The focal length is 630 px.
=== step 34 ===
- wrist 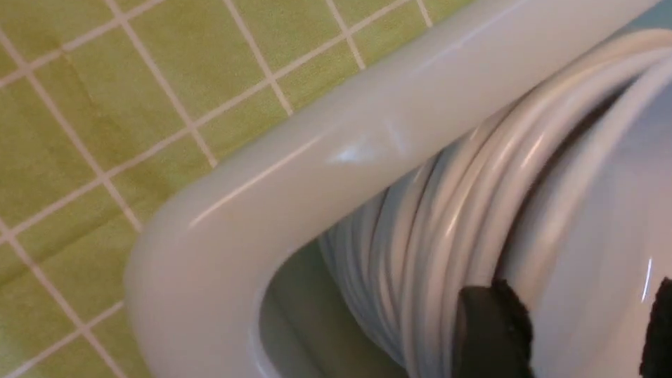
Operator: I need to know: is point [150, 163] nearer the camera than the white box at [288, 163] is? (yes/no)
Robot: no
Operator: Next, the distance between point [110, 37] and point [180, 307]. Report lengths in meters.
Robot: roughly 0.146 metres
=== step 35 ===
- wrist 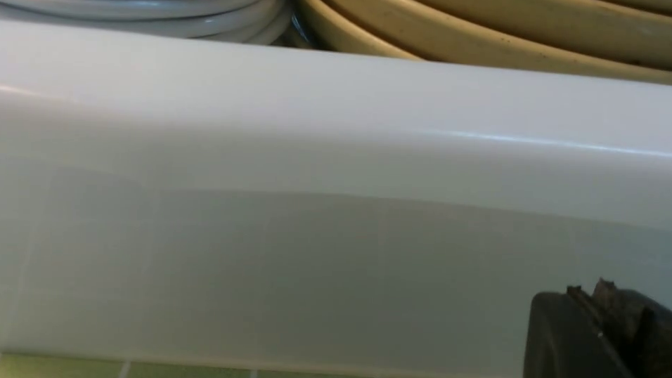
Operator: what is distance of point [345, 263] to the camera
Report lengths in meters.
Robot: Depth: 0.179 metres.
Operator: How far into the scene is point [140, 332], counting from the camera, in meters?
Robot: I'd estimate 0.219 metres.
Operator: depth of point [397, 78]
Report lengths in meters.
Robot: Somewhere near 0.149 metres.
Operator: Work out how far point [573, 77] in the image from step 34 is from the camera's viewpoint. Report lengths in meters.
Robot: Looks like 0.150 metres.
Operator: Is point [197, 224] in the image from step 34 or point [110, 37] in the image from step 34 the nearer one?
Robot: Point [197, 224] in the image from step 34 is the nearer one.
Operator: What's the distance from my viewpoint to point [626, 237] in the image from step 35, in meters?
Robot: 0.164 metres.
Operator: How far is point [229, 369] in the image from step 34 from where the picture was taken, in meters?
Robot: It's about 0.133 metres away.
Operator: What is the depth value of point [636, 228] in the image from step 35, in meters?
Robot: Roughly 0.159 metres.
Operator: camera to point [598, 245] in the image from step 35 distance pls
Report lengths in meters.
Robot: Maybe 0.167 metres.
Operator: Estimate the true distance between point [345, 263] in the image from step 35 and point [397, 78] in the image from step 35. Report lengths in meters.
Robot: approx 0.057 metres
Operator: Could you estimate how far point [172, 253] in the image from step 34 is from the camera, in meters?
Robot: Depth: 0.125 metres.
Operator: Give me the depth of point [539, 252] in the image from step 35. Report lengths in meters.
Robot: Estimated at 0.171 metres.
